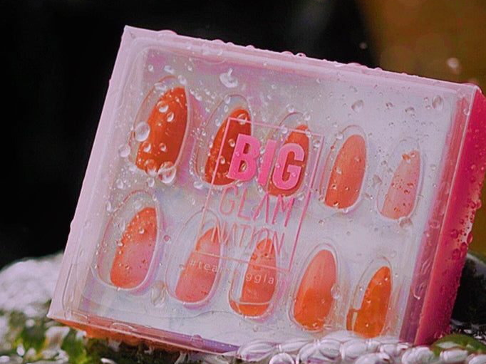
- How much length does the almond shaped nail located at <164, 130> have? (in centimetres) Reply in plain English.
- 2.5 centimetres.
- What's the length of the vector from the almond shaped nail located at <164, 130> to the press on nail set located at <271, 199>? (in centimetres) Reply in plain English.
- It comes to 3.6 centimetres.
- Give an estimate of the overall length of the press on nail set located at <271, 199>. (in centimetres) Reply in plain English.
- It measures roughly 11.2 centimetres.
